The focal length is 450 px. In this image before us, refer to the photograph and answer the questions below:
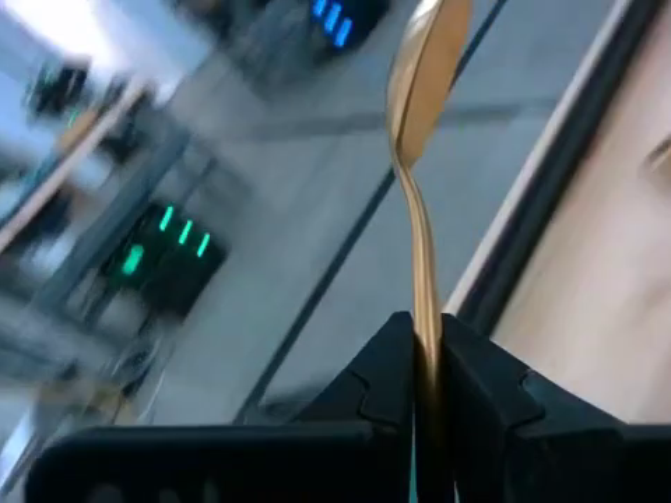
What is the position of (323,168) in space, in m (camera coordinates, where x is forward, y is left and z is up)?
(2.466, 0.057, 0.448)

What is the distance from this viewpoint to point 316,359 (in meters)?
1.634

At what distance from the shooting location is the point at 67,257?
2.399 metres

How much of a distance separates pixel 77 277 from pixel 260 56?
198.2 cm

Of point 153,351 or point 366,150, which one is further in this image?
point 153,351

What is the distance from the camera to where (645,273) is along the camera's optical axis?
0.802ft

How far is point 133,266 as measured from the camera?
2.364 meters

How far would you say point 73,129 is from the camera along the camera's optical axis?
2455 millimetres

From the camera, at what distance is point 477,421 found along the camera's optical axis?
0.222 feet

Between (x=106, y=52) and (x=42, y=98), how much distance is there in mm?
1510

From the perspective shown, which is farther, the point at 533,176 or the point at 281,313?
the point at 281,313

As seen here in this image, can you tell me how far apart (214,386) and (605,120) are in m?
1.909

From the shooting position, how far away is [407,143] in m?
0.119

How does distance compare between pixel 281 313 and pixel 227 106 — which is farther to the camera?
pixel 227 106

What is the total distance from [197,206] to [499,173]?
2.387 m

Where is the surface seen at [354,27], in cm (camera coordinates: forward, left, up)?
(306.8, -13.4, 151.9)

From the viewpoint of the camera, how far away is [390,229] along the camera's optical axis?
1.784 meters
